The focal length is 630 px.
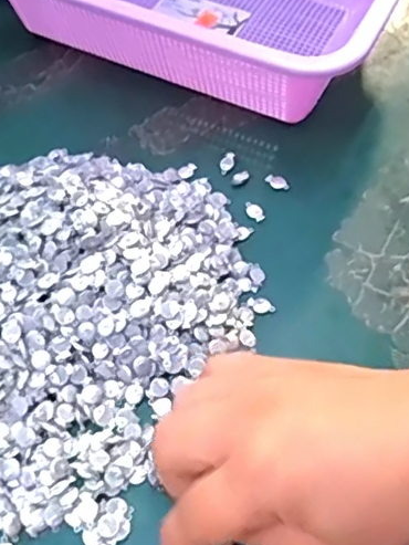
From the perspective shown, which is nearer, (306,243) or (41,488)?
(41,488)

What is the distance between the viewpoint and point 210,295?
311mm

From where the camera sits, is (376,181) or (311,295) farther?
(376,181)

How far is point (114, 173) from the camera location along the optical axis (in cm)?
34.9

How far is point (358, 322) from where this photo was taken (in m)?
0.321

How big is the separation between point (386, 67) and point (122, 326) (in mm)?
258

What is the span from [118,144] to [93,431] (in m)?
0.177

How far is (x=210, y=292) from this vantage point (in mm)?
313

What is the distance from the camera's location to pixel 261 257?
340 mm

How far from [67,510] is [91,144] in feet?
0.693

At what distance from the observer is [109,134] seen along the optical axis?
0.387 m

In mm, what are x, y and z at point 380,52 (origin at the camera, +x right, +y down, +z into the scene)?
(120, -149, 418)

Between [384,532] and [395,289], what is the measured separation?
14.4 cm

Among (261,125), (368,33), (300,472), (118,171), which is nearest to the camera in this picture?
(300,472)

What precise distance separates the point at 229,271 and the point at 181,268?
2.8 centimetres

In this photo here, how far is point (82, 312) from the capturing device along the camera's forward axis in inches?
11.61

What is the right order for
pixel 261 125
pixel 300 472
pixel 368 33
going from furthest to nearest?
pixel 261 125 → pixel 368 33 → pixel 300 472

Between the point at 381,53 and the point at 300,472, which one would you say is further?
the point at 381,53

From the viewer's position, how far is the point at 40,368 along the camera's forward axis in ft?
0.950

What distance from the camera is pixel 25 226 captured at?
31.0cm

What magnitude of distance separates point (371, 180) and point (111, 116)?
167mm

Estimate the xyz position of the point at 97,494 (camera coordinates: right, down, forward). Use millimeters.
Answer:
(-46, 95, 275)

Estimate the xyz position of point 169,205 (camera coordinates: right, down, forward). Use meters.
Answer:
(-0.019, -0.037, 0.341)
